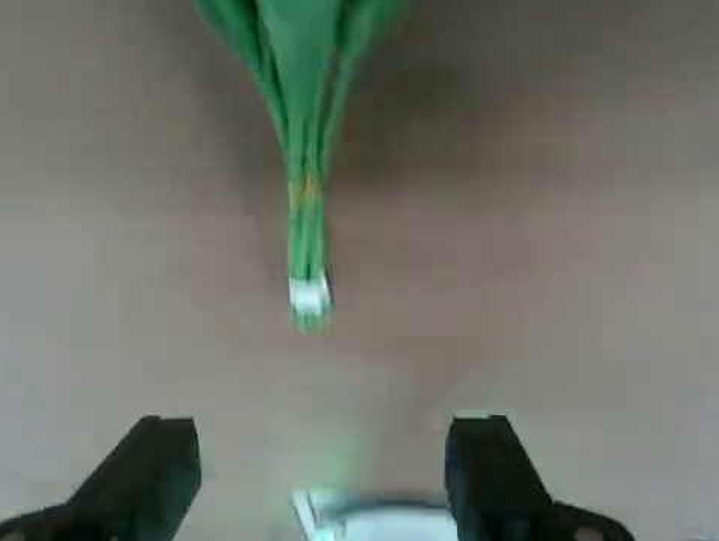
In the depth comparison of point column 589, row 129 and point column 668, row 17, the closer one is point column 668, row 17.
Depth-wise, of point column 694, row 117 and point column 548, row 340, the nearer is point column 694, row 117.
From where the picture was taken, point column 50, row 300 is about 32.7 centimetres away.
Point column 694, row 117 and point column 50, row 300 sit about 32.5 centimetres from each other.
